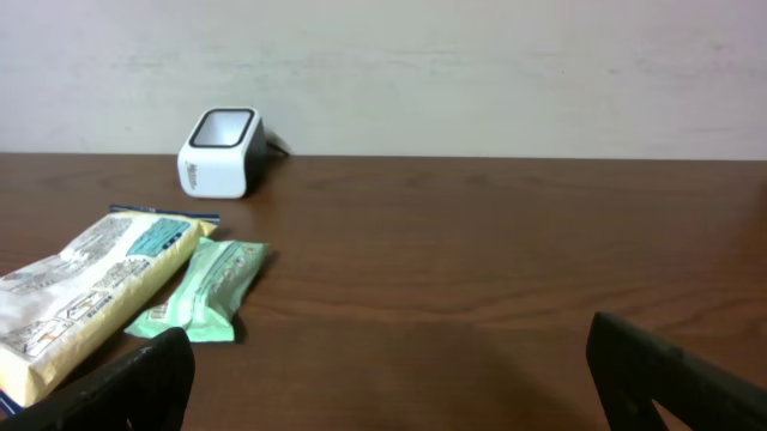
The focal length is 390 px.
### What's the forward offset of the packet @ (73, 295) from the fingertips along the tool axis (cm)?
16.6 centimeters

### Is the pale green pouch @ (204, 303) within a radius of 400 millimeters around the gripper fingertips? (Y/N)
Y

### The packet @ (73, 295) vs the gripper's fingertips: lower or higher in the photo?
higher

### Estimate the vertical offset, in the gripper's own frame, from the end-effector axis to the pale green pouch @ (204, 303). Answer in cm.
down 10.7 centimeters

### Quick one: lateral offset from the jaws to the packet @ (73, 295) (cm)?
left 23.3 centimeters

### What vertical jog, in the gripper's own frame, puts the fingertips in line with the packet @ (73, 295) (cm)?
down 10.6 centimeters

